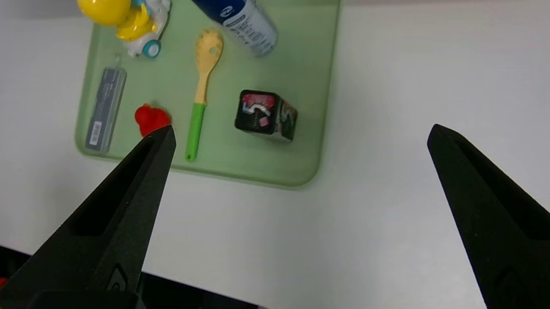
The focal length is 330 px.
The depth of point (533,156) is 0.322 meters.
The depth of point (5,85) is 0.566 meters.
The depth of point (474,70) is 0.349 meters.
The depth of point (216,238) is 0.411 meters.
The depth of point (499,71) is 0.342 meters.
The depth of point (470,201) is 0.099 meters.
